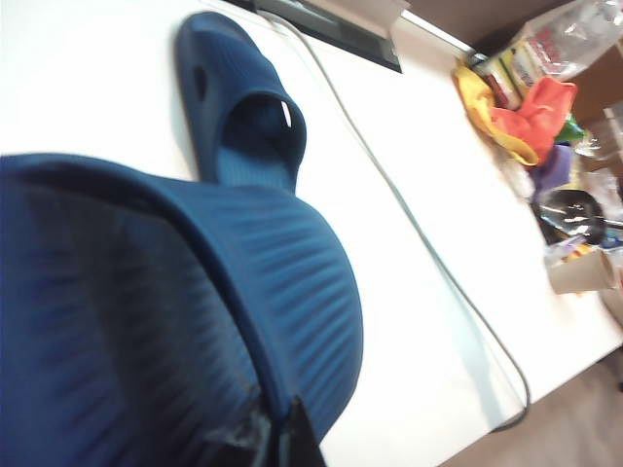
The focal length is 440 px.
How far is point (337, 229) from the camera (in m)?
0.517
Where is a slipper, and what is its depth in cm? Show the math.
Location: (245, 122)
Edge pixels: (187, 116), (286, 93)
Apparent size = √((286 − 187)² + (116 − 93)²) = 102 px
Physical size ≈ 9.5 cm
Depth = focal length × physical size / apparent size = 440 × 9.5 / 102 = 41.0 cm
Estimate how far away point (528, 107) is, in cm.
87.2
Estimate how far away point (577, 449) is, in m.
2.048
